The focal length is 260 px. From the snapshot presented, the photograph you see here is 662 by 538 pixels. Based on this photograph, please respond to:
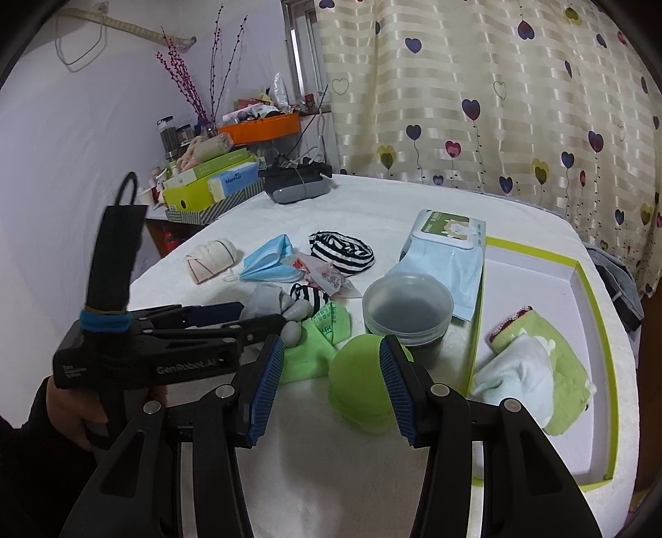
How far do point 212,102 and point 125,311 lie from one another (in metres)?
1.098

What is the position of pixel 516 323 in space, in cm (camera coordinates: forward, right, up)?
(16.6, 15.5, -3.8)

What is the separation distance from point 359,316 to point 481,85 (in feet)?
2.205

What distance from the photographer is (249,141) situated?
2.455 feet

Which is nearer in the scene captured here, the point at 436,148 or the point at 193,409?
the point at 193,409

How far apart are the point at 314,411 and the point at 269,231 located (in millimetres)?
334

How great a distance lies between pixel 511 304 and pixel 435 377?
0.132m

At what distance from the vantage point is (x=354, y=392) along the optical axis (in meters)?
0.134

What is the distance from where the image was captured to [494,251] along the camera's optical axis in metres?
0.281

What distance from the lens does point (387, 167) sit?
2.244 feet

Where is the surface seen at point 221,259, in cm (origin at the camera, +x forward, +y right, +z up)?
(34.1, -15.3, 2.6)

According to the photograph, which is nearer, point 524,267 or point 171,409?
point 171,409

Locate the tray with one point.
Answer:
(596,298)

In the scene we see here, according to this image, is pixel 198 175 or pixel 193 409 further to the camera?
pixel 198 175

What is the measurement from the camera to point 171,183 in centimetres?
57.5

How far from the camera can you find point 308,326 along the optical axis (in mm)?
202

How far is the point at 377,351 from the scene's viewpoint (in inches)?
5.92

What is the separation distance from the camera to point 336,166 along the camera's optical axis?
2.656 ft
